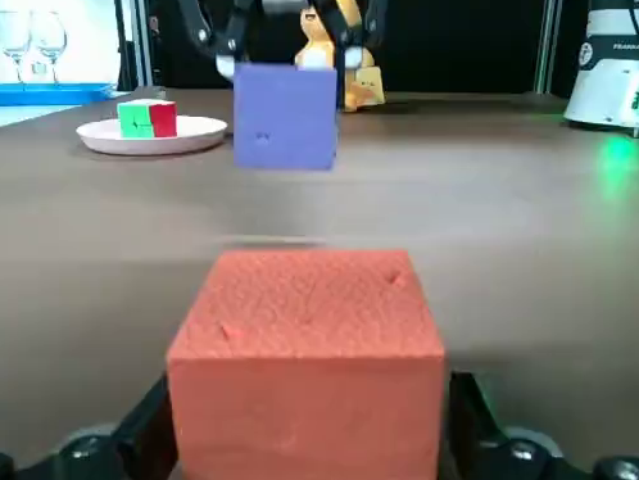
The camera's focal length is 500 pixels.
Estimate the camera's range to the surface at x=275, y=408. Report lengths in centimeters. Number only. 11.3
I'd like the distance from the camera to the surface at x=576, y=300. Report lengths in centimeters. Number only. 25.6
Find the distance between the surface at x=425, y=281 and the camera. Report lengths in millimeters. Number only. 280
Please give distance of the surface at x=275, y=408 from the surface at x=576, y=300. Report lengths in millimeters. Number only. 204
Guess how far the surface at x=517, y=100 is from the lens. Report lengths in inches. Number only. 48.2
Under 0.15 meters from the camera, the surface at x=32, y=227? no
